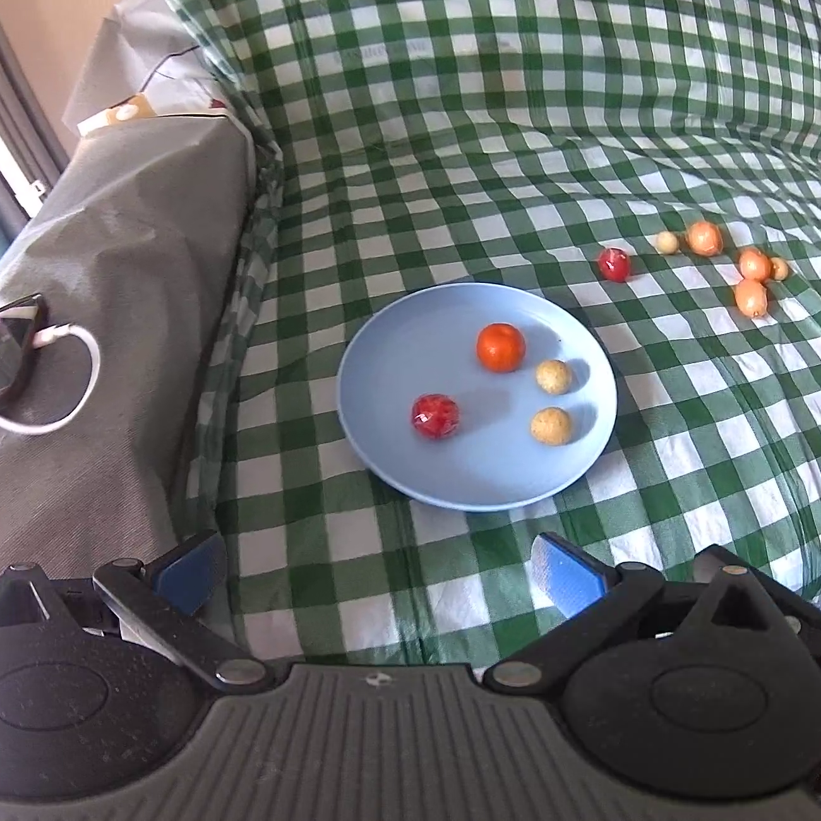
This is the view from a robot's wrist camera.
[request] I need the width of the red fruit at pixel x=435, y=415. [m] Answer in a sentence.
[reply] I'd estimate 0.033 meters.
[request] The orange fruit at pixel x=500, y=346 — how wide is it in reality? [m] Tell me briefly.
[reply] Something like 0.037 meters.
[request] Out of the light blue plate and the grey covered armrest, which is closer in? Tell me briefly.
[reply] Looks like the grey covered armrest.
